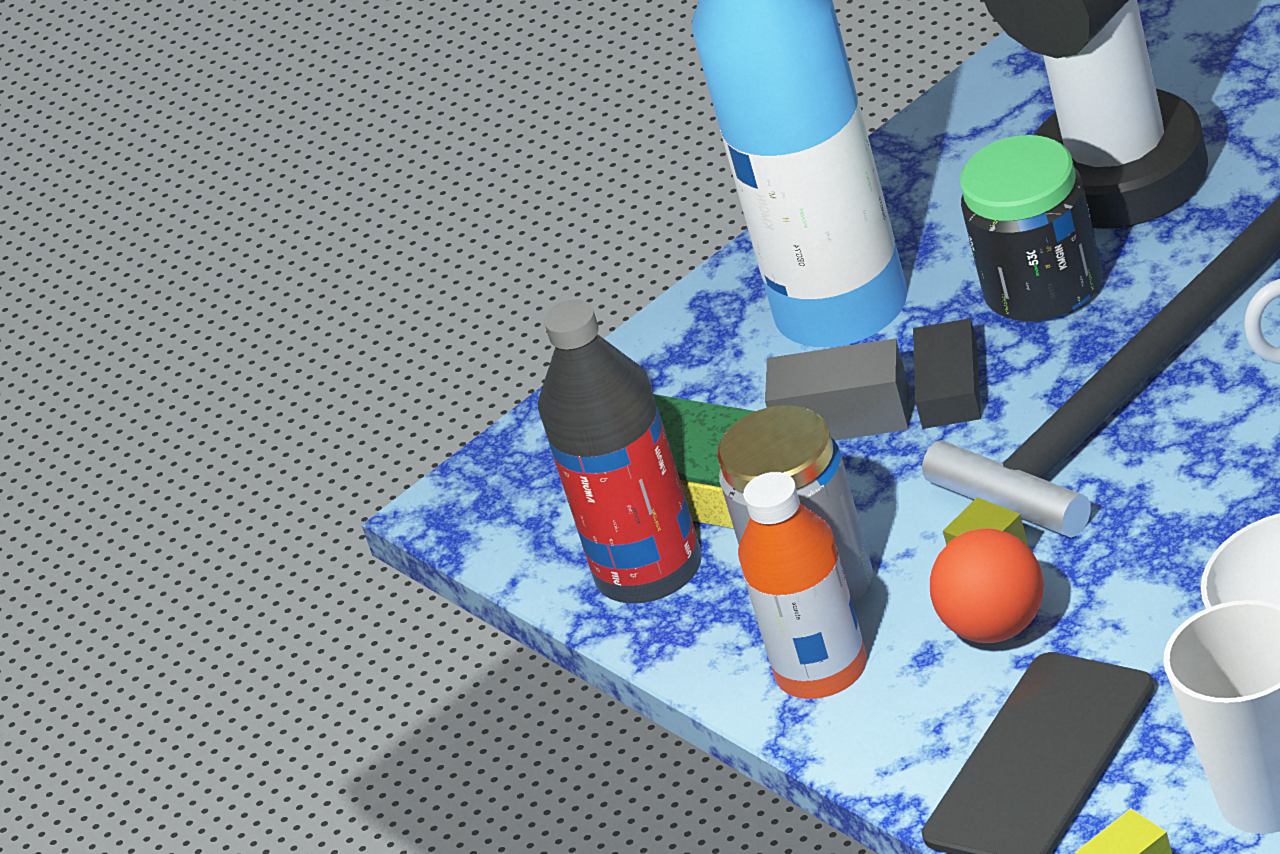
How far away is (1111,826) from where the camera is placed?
8.890 feet

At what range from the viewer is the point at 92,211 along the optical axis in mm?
4739

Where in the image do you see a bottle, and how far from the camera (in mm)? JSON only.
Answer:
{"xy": [799, 592], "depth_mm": 2850}

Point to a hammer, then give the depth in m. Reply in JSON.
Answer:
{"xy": [1101, 395], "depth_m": 3.017}

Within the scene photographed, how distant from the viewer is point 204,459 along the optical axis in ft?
14.443

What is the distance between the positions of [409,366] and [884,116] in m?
0.503

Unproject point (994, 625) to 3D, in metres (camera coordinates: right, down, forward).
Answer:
(0.205, 0.115, 2.868)

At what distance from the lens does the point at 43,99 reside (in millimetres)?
4909

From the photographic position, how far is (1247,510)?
9.644 ft

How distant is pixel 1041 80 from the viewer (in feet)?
10.879

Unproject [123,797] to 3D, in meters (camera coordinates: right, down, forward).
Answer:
(-0.425, 0.305, 4.081)

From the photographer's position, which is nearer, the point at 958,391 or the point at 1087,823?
the point at 1087,823

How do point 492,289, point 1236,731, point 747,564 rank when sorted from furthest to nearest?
point 492,289 > point 747,564 > point 1236,731

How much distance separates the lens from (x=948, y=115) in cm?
331.1

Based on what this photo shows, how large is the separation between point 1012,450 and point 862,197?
19.2 cm

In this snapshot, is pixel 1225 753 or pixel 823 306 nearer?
pixel 1225 753

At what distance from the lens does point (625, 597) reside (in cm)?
300.5

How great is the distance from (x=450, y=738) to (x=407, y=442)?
1.300 feet

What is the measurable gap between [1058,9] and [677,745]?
1061 millimetres
